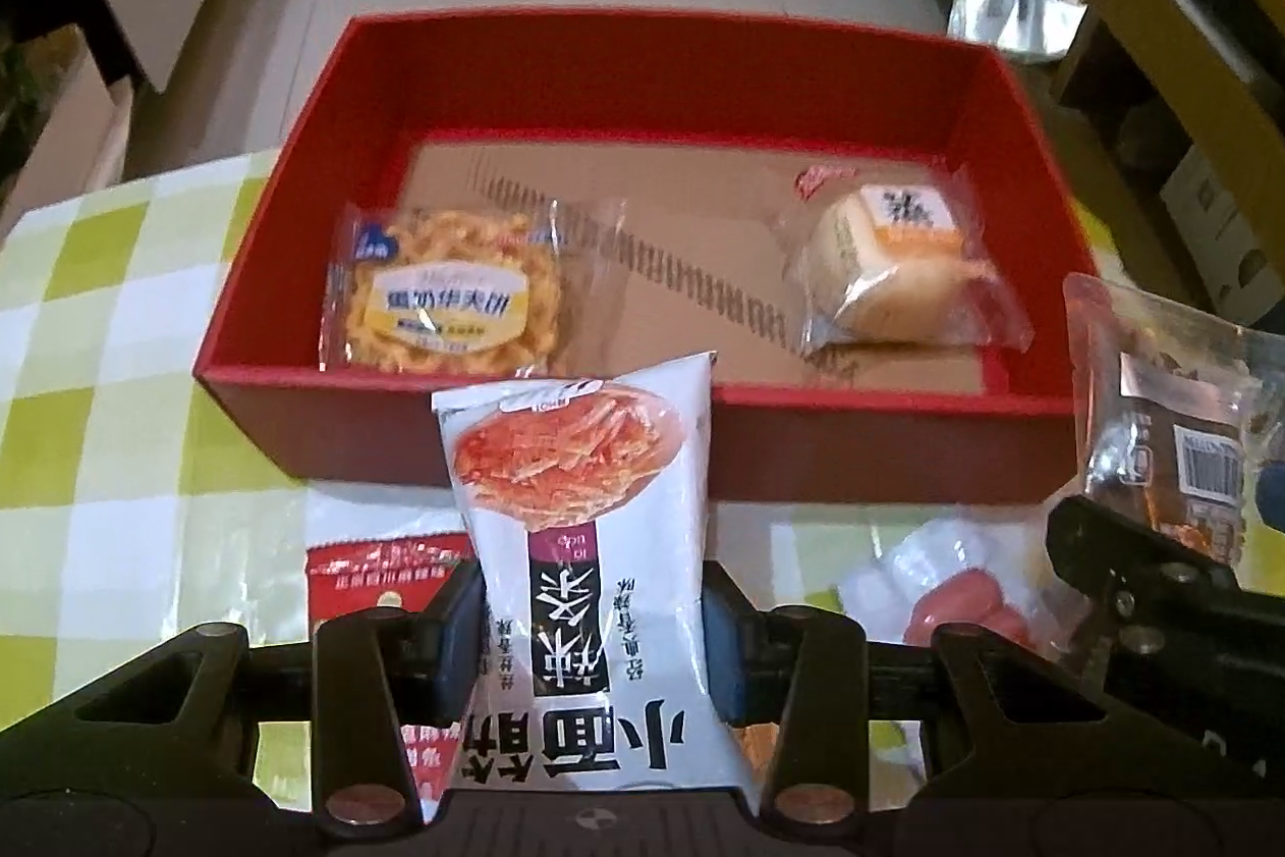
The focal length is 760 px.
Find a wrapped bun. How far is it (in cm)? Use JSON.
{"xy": [893, 266], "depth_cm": 24.3}
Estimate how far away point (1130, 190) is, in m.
0.510
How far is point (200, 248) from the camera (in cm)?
31.4
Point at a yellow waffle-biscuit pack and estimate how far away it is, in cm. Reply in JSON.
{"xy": [455, 297], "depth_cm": 25.4}
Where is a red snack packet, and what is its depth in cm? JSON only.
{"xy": [374, 572], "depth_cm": 23.6}
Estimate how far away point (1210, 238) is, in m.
0.449
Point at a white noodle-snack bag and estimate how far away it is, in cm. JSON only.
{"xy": [588, 521], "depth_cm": 14.2}
